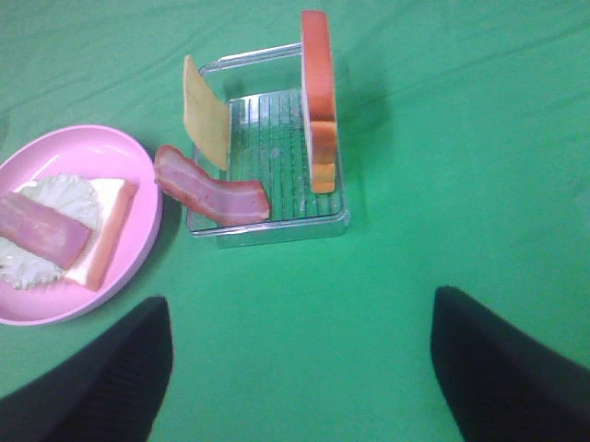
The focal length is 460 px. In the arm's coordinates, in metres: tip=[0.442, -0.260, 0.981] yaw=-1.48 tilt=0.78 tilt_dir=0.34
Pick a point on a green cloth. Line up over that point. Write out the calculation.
Green cloth: pixel (301, 336)
Where the gripper would land: (366, 368)
Gap right in the picture ≈ -0.050 m
Gap up in the picture ≈ 0.024 m
Picture right, in the arm's axes = (cos(yaw), sin(yaw)) = (cos(-1.48), sin(-1.48)) = (0.091, -0.996)
Picture up, in the arm's axes = (-sin(yaw), cos(yaw)) = (0.996, 0.091)
Move = gap right × picture right + gap up × picture up = -0.050 × (0.091, -0.996) + 0.024 × (0.996, 0.091) = (0.019, 0.052) m
Target = tip + move = (0.442, -0.260) + (0.019, 0.052) = (0.461, -0.208) m
Distance to move = √(0.019² + 0.052²) = 0.055 m
Lined up before the move (within 0.02 m)? 0.055 ≥ 0.02, so no
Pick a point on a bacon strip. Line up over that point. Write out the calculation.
Bacon strip: pixel (232, 203)
Where the gripper would land: (366, 368)
Gap right in the picture ≈ -0.112 m
Gap up in the picture ≈ 0.143 m
Picture right, in the arm's axes = (cos(yaw), sin(yaw)) = (cos(-1.48), sin(-1.48)) = (0.091, -0.996)
Picture up, in the arm's axes = (-sin(yaw), cos(yaw)) = (0.996, 0.091)
Move = gap right × picture right + gap up × picture up = -0.112 × (0.091, -0.996) + 0.143 × (0.996, 0.091) = (0.132, 0.125) m
Target = tip + move = (0.442, -0.260) + (0.132, 0.125) = (0.574, -0.135) m
Distance to move = √(0.132² + 0.125²) = 0.182 m
Lined up before the move (within 0.02 m)? 0.182 ≥ 0.02, so no
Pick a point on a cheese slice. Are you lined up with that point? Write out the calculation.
Cheese slice: pixel (115, 192)
Where the gripper would land: (366, 368)
Gap right in the picture ≈ -0.229 m
Gap up in the picture ≈ 0.161 m
Picture right, in the arm's axes = (cos(yaw), sin(yaw)) = (cos(-1.48), sin(-1.48)) = (0.091, -0.996)
Picture up, in the arm's axes = (-sin(yaw), cos(yaw)) = (0.996, 0.091)
Move = gap right × picture right + gap up × picture up = -0.229 × (0.091, -0.996) + 0.161 × (0.996, 0.091) = (0.140, 0.243) m
Target = tip + move = (0.442, -0.260) + (0.140, 0.243) = (0.582, -0.017) m
Distance to move = √(0.140² + 0.243²) = 0.280 m
Lined up (within 0.02 m)? 0.280 ≥ 0.02, so no
